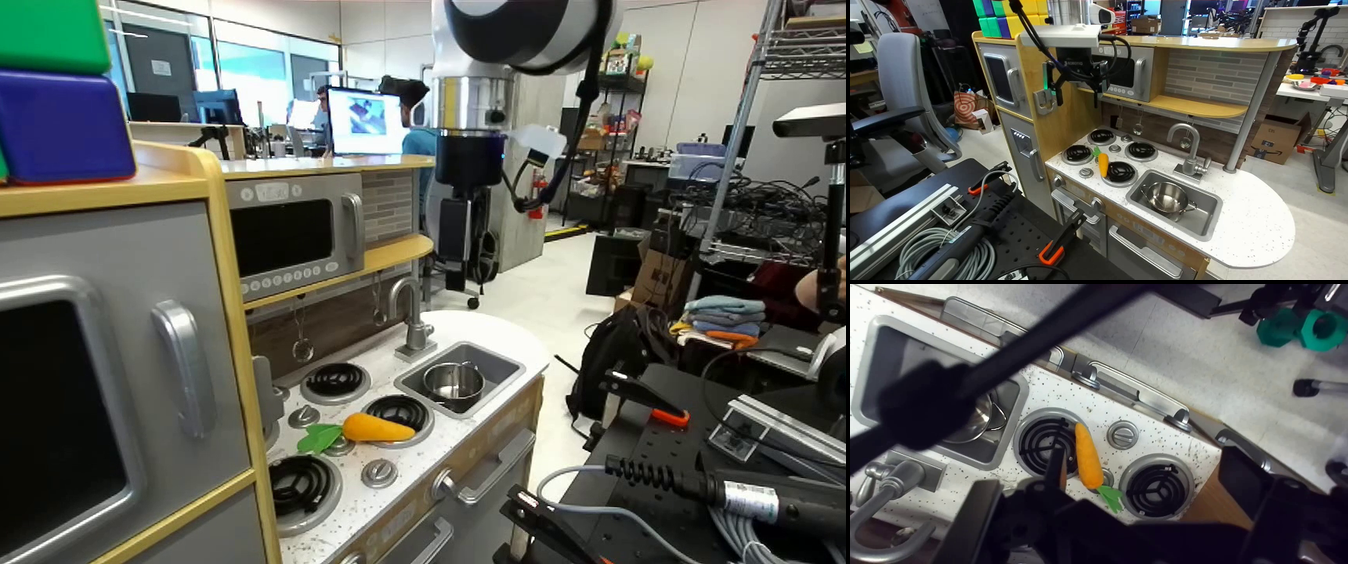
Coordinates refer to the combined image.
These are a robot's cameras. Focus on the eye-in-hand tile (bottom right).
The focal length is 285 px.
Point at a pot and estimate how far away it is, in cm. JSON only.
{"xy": [980, 422], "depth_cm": 47.5}
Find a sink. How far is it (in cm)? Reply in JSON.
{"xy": [867, 369], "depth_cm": 44.9}
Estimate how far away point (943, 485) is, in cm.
51.7
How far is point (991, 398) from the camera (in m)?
0.469
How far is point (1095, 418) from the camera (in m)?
0.477
